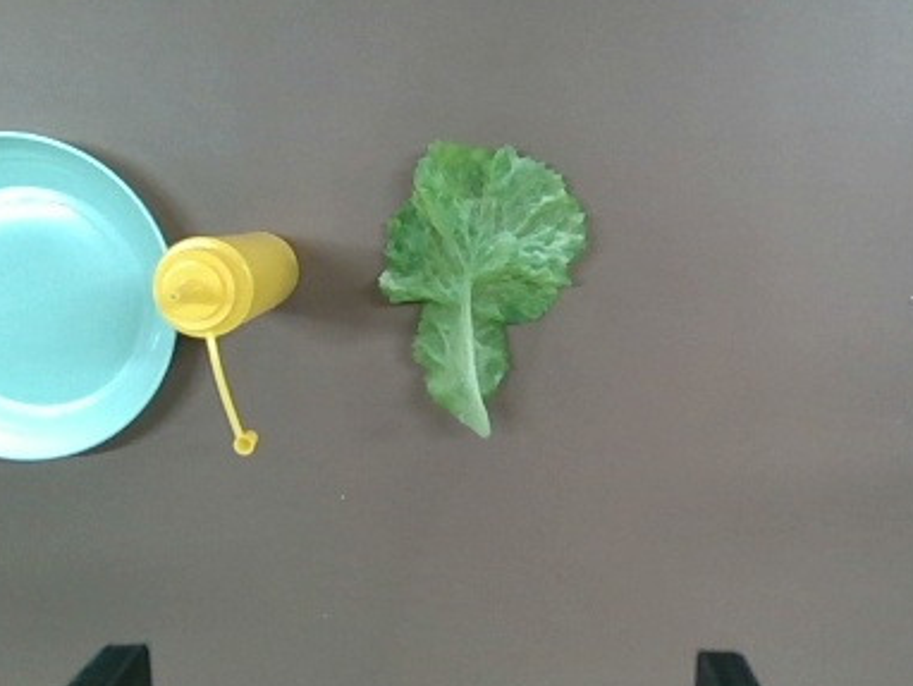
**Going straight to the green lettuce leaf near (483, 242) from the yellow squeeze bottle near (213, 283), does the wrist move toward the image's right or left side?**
right

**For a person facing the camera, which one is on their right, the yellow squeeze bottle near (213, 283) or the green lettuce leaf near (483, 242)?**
the yellow squeeze bottle

